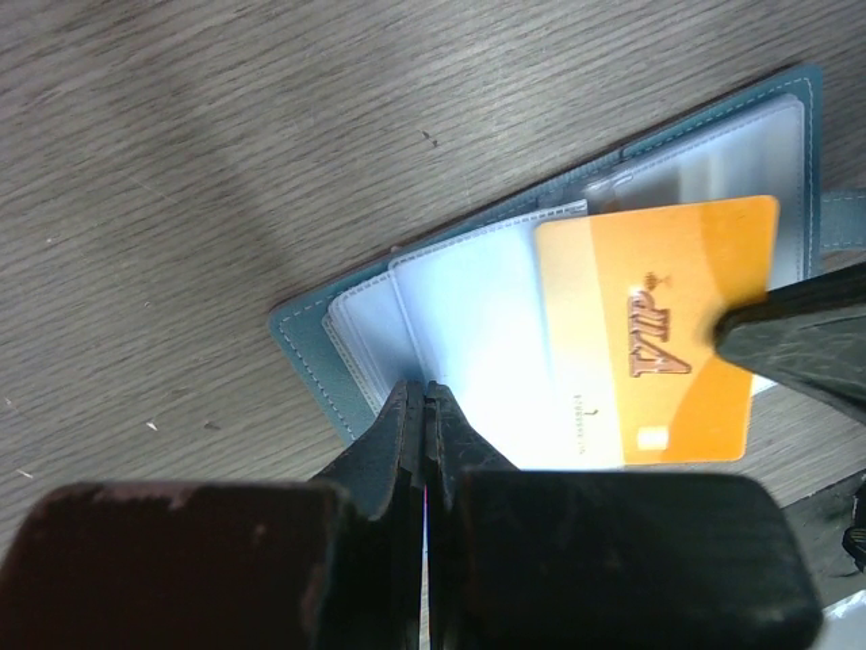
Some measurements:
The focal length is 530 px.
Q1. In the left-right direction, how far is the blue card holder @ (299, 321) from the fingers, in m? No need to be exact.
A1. Left: 0.03 m

